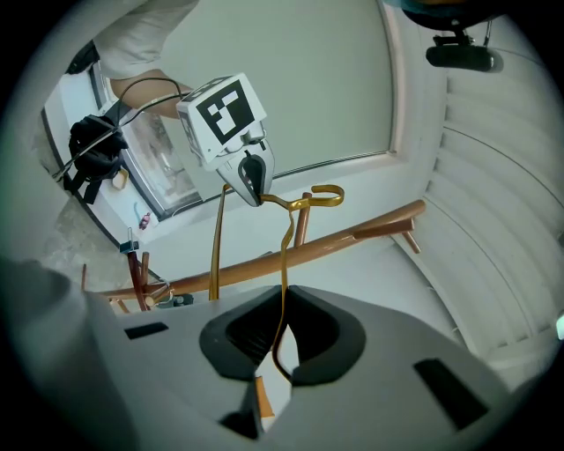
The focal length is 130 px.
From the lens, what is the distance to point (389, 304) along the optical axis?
3.308 feet

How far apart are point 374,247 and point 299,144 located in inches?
59.32

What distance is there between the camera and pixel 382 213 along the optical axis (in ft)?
3.90

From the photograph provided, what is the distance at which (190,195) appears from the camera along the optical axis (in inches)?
41.58

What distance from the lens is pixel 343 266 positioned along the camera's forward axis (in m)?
1.43

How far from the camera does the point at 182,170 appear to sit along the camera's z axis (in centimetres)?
90.2

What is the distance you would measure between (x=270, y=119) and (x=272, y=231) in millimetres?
730

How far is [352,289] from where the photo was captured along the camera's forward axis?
123.1 cm

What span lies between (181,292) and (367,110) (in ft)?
4.48

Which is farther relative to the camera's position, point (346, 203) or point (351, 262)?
point (351, 262)

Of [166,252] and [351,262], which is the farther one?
[351,262]

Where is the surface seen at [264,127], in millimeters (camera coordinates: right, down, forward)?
(-126, -569, 703)

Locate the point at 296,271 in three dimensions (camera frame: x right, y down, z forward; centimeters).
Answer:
(12.8, 59.7, 151.4)

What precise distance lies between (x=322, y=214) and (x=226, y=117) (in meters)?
0.91

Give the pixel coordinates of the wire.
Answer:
(285,263)

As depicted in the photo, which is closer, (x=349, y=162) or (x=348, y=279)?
(x=349, y=162)

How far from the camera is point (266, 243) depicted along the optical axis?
1012 millimetres

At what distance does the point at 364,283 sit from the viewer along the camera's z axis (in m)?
1.24
